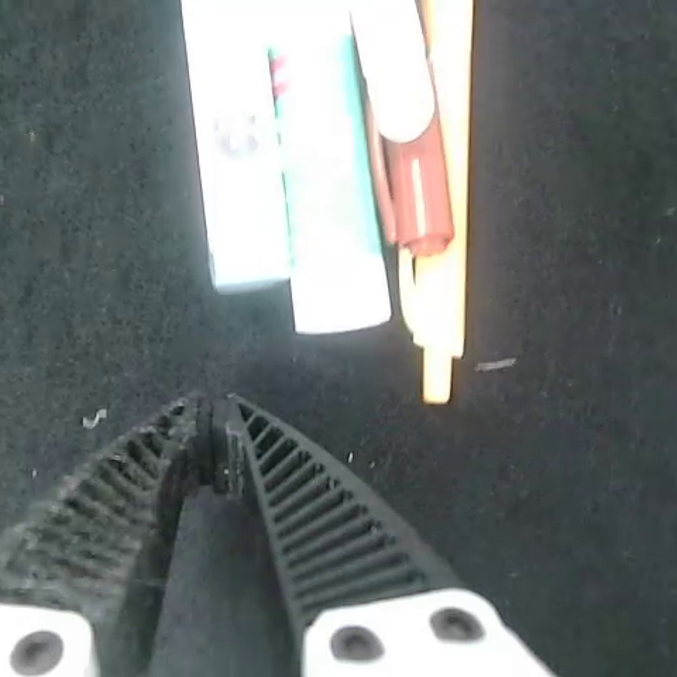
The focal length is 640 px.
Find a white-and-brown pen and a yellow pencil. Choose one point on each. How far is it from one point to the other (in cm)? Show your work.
White-and-brown pen: pixel (411, 157), depth ≈ 13.8 cm
Yellow pencil: pixel (442, 299), depth ≈ 14.4 cm
Gap in the image plane ≈ 3.2 cm
Depth gap = 14.4 − 13.8 = 0.6 cm
Total distance = √(gap in the image plane² + depth gap²) = √(3.2² + 0.6²) = 3.3 cm
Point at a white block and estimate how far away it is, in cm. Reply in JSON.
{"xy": [233, 141], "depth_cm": 13.6}
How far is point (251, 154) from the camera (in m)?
0.136
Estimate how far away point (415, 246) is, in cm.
14.0
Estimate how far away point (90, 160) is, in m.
0.145
